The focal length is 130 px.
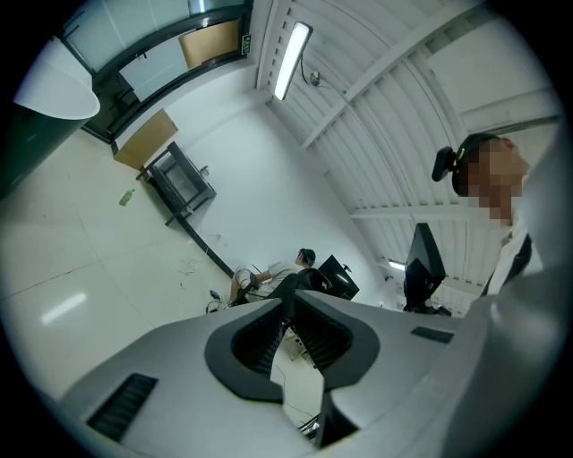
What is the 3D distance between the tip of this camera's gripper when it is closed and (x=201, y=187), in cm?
202.6

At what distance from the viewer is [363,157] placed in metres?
1.827

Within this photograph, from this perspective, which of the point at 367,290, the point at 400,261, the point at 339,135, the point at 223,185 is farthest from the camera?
the point at 367,290

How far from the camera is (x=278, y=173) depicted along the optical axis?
2.398 metres

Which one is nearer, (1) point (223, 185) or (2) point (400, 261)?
(1) point (223, 185)

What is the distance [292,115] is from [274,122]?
1.230 ft

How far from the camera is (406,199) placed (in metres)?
1.646

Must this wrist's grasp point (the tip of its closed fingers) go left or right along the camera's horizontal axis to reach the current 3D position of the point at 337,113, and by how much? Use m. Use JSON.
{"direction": "right", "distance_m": 0.655}

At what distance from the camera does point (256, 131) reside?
222.4cm

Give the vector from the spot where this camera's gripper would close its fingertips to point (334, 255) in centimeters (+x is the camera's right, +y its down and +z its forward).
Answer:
(102.5, 58.2, 273.9)

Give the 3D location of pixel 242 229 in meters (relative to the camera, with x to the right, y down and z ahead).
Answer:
(-0.796, 0.049, 2.305)

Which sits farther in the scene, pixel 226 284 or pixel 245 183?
pixel 245 183

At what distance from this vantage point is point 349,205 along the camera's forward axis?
2.866m

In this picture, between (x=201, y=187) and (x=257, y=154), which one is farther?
(x=257, y=154)

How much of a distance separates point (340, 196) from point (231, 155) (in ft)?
7.651

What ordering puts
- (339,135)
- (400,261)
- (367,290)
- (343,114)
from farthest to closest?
1. (367,290)
2. (400,261)
3. (339,135)
4. (343,114)

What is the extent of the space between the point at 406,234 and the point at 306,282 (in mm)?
2410

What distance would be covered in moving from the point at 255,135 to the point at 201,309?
2.822m

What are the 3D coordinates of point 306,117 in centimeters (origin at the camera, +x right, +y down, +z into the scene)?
(34.5, -196.8, 203.1)

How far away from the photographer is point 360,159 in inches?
74.93

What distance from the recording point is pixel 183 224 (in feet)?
6.633

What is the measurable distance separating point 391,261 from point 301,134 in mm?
3263

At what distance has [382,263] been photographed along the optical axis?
312.4 cm

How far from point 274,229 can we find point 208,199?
1286 mm

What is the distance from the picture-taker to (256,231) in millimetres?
2374

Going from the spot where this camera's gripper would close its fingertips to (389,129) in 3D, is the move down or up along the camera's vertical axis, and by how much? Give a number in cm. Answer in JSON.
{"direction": "up", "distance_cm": 124.4}

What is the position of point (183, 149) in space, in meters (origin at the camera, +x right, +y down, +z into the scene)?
(-1.807, -1.346, 1.827)
